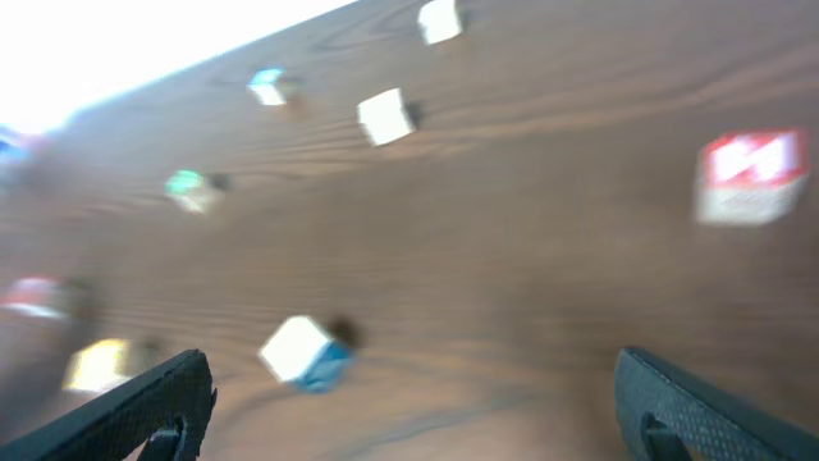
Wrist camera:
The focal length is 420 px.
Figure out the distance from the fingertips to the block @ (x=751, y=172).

0.197 metres

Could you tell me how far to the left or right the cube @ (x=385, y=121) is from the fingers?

0.019 metres left

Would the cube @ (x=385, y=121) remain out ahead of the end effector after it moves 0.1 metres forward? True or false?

True

